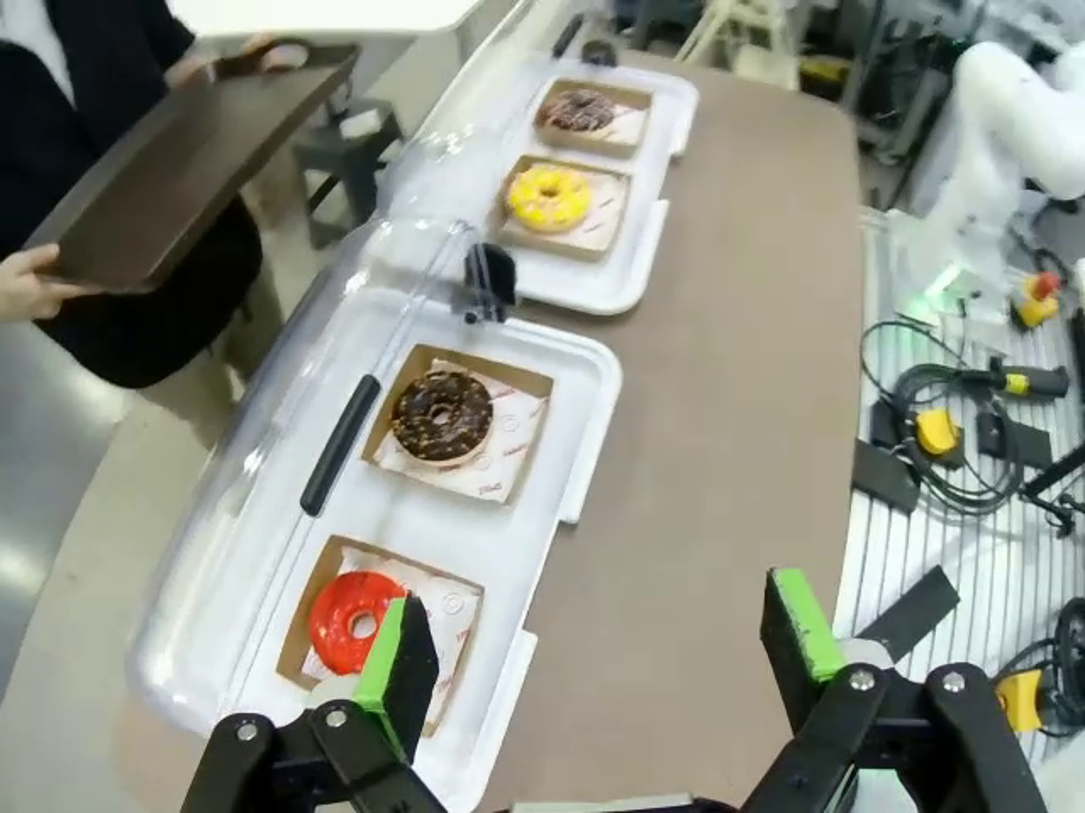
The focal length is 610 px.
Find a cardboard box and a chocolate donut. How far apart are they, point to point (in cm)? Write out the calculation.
Cardboard box: pixel (567, 244), depth: about 66.1 cm
Chocolate donut: pixel (443, 415), depth: about 55.0 cm
Gap in the image plane: about 22.4 cm
Depth gap = 66.1 - 55.0 = 11.1 cm
Straight-line distance = sqrt(gap in the image plane^2 + depth gap^2) = sqrt(22.4^2 + 11.1^2) = 25.0 cm
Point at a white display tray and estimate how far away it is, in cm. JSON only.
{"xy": [187, 664], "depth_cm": 44.0}
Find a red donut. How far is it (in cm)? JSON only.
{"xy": [356, 593], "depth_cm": 46.8}
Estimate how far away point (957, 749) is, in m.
0.08
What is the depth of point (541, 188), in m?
0.67
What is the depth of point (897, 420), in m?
0.68
